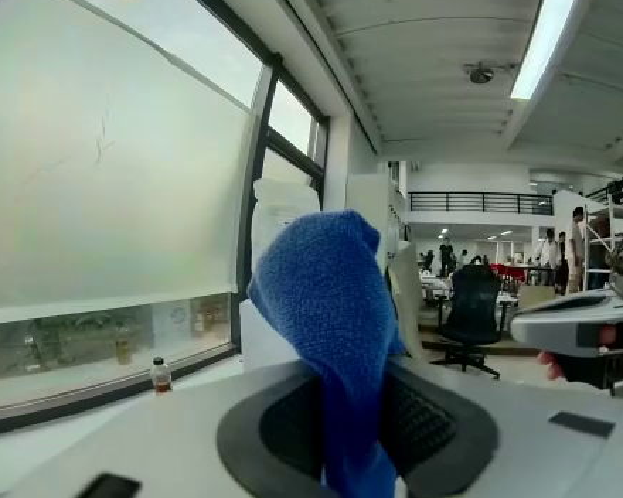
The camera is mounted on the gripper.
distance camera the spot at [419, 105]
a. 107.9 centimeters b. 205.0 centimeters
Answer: b
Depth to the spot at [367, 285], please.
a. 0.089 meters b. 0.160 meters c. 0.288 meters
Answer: a
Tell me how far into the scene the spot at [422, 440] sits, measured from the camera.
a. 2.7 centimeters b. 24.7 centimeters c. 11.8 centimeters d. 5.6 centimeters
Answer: d
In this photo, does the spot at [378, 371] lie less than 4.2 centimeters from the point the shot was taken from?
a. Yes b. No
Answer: b
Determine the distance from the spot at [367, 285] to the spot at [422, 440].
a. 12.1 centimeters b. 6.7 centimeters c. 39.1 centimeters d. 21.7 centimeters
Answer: b
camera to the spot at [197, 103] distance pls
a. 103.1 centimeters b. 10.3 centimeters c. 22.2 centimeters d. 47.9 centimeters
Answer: a
